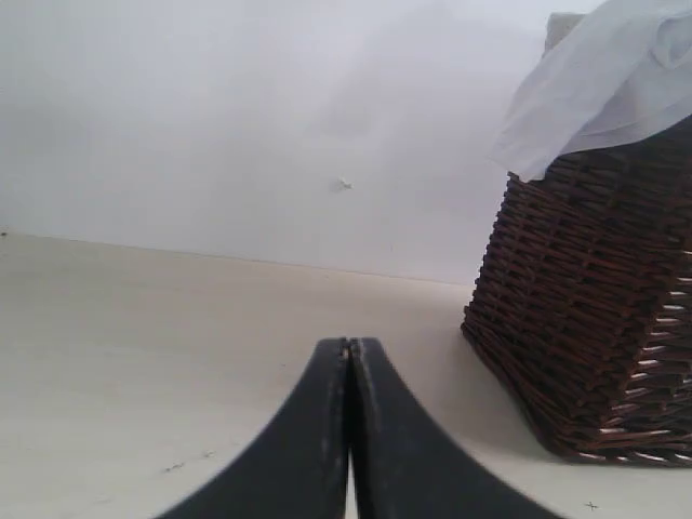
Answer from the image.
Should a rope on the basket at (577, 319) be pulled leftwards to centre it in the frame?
Yes.

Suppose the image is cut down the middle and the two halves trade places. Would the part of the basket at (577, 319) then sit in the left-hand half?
Yes.

